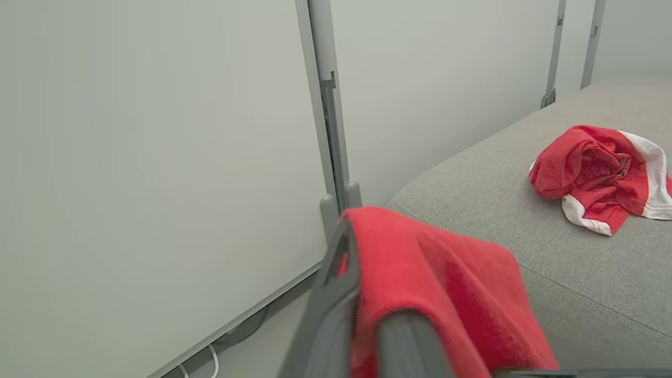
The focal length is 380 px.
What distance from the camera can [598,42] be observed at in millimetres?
1190

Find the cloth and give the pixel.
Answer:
(433, 282)

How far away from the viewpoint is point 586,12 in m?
1.175

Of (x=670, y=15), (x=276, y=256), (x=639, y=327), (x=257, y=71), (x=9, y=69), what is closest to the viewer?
(x=639, y=327)

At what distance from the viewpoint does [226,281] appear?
75.0 centimetres

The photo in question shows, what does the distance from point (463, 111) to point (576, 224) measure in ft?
2.372

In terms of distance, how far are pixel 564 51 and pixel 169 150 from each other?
4.434 ft

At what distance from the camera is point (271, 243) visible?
2.613ft

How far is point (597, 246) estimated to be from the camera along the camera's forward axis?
15.93 inches

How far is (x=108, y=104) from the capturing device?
54.4 centimetres

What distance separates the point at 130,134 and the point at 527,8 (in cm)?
116.3

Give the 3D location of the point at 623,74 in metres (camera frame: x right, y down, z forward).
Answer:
(0.946, -0.381, 1.137)

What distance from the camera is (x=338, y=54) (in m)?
0.761

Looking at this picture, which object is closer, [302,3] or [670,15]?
[302,3]

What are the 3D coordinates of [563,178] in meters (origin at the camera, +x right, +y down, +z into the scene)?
(0.280, -0.014, 0.434)

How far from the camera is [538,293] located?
0.408 metres

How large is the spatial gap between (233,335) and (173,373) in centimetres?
13.3

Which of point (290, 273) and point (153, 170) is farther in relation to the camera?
point (290, 273)
